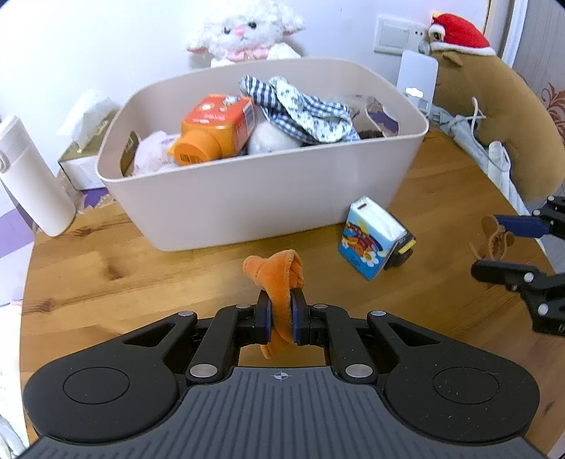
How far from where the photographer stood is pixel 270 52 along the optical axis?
31.2 cm

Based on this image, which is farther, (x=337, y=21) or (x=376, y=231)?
(x=337, y=21)

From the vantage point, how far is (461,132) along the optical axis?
1.249ft

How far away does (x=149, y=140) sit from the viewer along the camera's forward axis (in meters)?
0.243

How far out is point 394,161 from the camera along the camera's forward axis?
208 mm

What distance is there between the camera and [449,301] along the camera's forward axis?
0.228 metres

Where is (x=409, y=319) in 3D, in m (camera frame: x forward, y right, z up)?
(0.220, 0.122, -0.084)

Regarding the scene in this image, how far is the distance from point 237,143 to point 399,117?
17.7 cm

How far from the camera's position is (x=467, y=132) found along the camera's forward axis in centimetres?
37.8

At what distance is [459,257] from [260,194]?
0.240m

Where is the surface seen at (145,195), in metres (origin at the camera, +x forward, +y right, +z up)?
(0.177, -0.101, 0.027)

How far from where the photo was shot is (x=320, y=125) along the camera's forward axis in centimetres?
24.2

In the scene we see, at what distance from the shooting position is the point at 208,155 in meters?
0.197

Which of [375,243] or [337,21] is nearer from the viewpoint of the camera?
[375,243]

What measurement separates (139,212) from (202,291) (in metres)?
0.097

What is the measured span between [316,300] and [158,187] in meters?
0.166

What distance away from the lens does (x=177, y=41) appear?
1.095 ft

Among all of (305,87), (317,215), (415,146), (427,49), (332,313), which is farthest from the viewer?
(427,49)

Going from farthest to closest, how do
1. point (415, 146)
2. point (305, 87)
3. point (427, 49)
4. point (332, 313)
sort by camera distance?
point (427, 49) → point (305, 87) → point (415, 146) → point (332, 313)

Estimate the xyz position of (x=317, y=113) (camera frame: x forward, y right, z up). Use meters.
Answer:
(0.249, 0.037, 0.121)

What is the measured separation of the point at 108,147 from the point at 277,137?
165 millimetres

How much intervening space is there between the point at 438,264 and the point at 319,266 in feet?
0.447

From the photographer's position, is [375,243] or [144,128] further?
[144,128]
